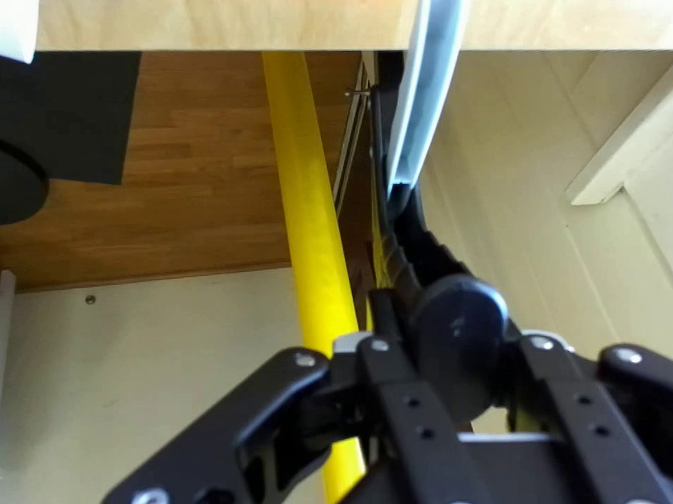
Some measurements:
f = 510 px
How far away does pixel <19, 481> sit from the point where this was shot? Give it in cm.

about 149.4 cm

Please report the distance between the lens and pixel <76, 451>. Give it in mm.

about 1559 mm

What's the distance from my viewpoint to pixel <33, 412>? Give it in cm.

about 160.2 cm

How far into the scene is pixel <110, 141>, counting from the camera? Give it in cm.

about 126.6 cm

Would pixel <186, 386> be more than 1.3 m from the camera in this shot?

yes

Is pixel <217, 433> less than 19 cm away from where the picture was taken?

yes

